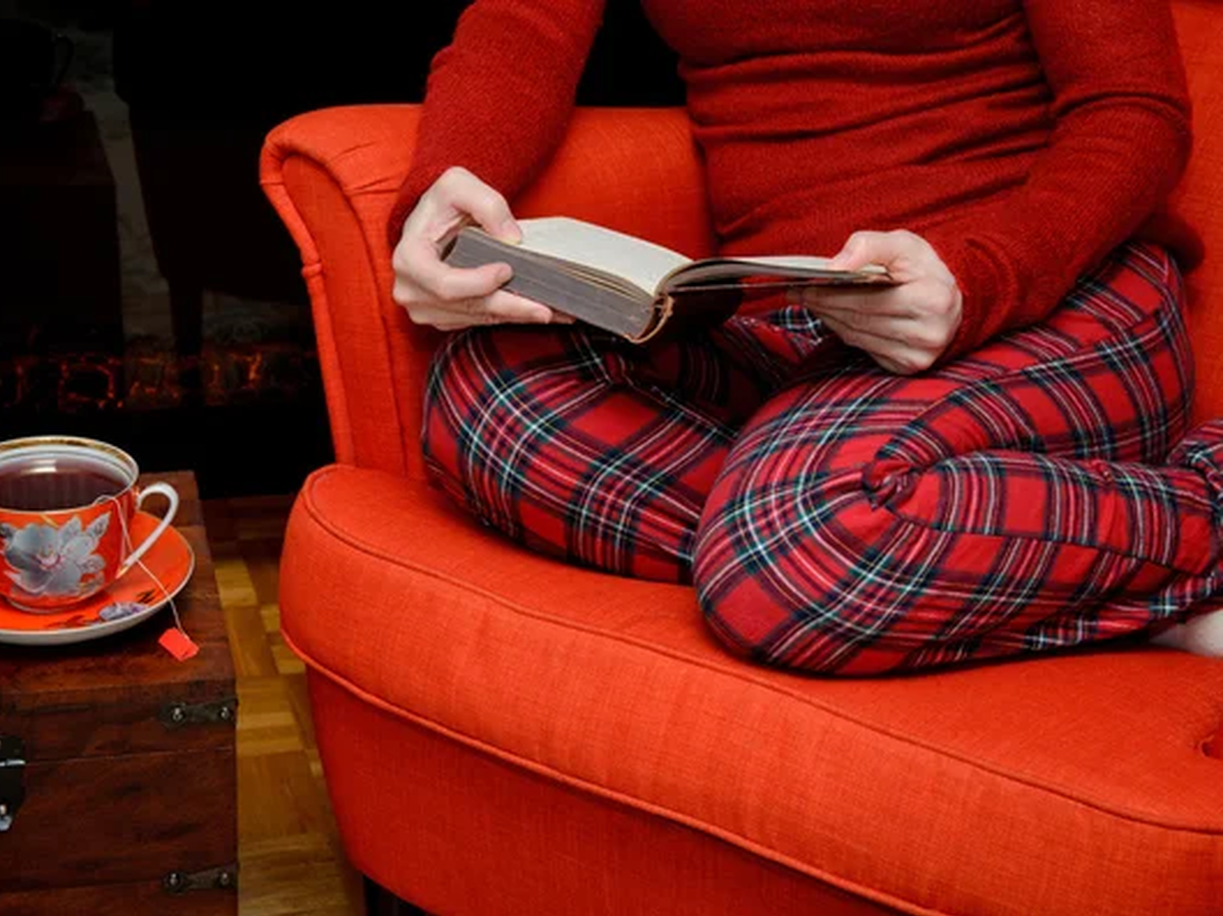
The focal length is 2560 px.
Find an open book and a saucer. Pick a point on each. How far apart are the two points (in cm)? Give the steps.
Open book: at (636, 274), depth: about 132.6 cm
Saucer: at (5, 623), depth: about 134.3 cm
Difference in the image plane: about 37.7 cm
Depth difference = 134.3 - 132.6 = 1.7 cm
Straight-line distance = sqrt(difference in the image plane^2 + depth difference^2) = sqrt(37.7^2 + 1.7^2) = 37.7 cm
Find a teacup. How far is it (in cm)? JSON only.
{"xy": [54, 516], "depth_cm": 131.1}
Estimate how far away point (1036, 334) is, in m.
1.430
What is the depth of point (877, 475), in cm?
129.6
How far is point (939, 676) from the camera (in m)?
1.310
